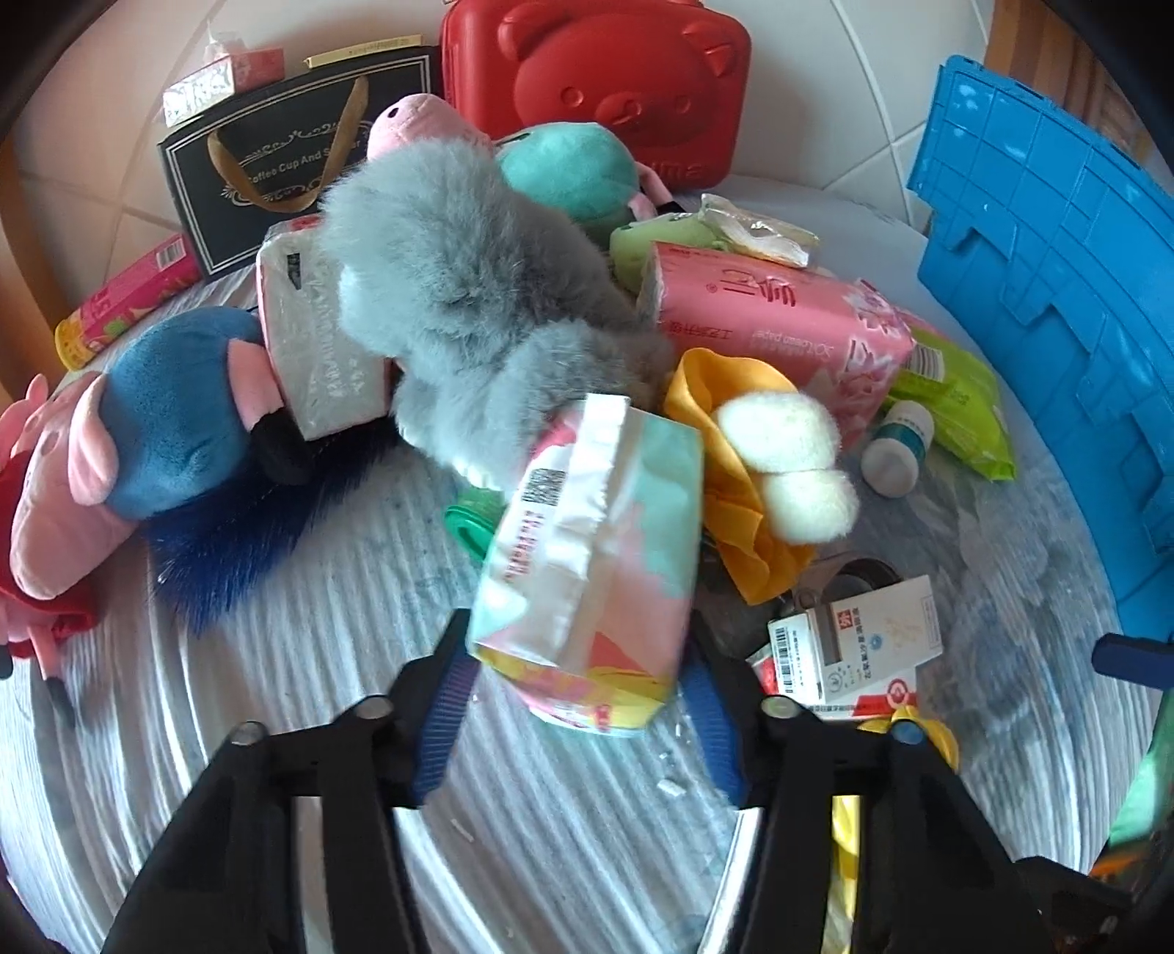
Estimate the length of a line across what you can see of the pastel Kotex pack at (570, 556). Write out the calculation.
Actual size ≈ 4.7 cm
Opposite edges: (491, 540), (695, 583)
Apparent size = √((695 − 491)² + (583 − 540)²) = 208 px
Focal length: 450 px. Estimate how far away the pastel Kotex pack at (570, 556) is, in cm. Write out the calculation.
Depth = focal length × actual size / apparent size = 450 × 4.7 / 208 = 10.2 cm
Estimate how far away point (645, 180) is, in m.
0.25
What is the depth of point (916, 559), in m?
0.20
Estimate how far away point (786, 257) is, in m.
0.15
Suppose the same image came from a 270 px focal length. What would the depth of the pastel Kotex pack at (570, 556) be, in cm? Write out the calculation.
Depth = focal length × actual size / apparent size = 270 × 4.7 / 208 = 6.1 cm
